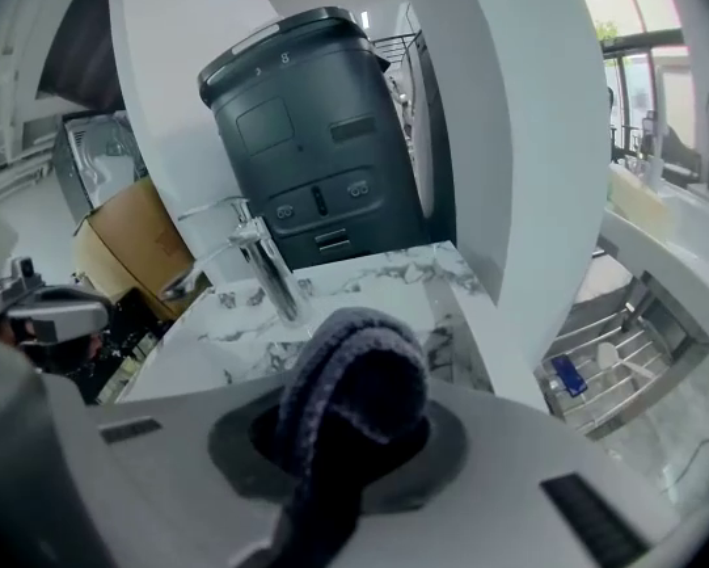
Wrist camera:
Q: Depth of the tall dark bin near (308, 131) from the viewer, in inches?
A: I'd say 16.4 in.
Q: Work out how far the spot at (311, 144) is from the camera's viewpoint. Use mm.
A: 436 mm from the camera.
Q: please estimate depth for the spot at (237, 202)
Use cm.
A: I'd say 17.5 cm.
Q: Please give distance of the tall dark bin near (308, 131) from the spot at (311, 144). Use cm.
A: 3.5 cm
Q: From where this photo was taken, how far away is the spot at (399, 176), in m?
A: I'd say 0.498 m.
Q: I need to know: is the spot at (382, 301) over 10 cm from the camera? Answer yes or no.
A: yes
